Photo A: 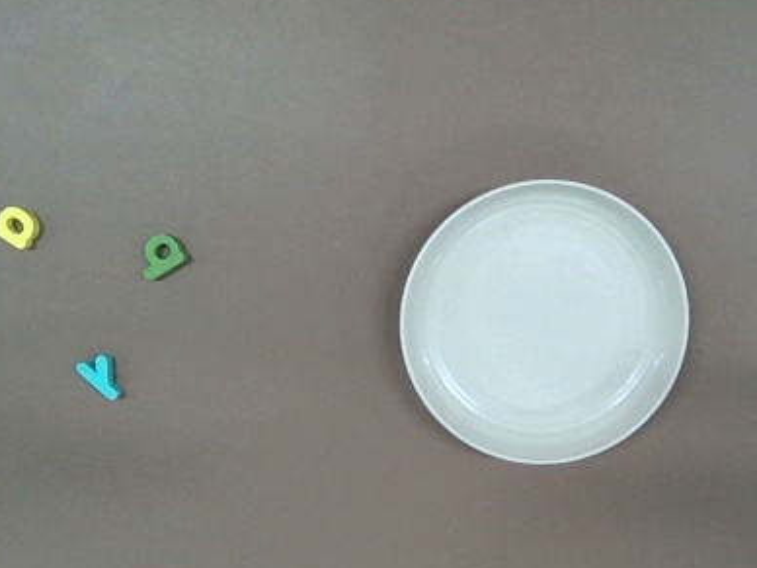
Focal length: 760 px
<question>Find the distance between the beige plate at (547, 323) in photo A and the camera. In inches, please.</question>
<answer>21.2 inches.</answer>
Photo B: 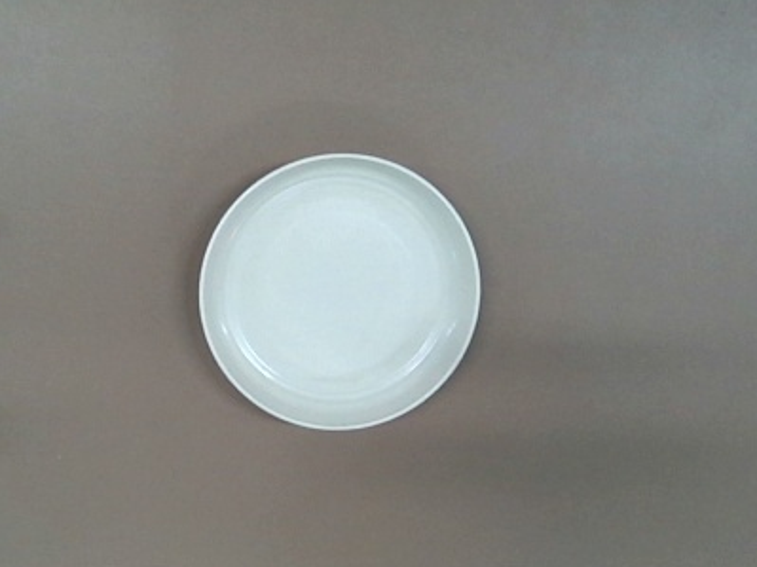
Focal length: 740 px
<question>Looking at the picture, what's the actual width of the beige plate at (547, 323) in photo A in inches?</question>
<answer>7.9 inches.</answer>
